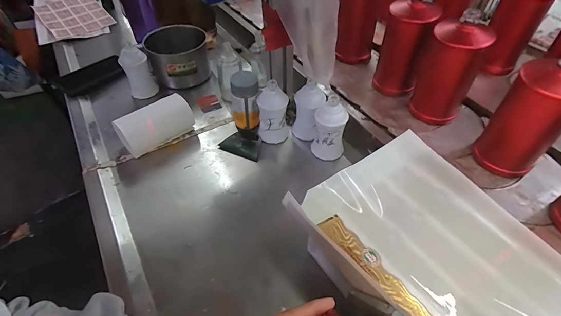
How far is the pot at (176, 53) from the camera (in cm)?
71.5
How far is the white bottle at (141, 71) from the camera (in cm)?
66.0
